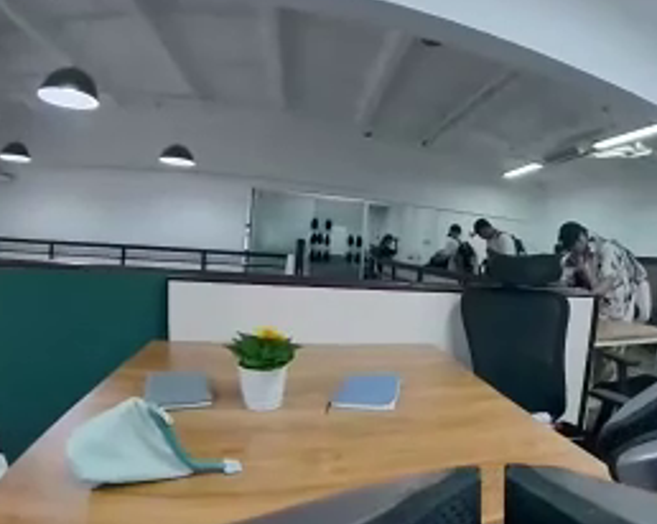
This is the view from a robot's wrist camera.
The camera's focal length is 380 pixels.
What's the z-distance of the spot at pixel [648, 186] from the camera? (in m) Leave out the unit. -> 3.95
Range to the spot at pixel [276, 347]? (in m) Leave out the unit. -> 0.86
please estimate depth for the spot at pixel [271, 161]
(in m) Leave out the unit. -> 6.17
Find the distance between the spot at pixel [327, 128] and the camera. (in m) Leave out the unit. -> 6.17
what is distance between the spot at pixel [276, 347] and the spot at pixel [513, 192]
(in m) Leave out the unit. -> 6.02
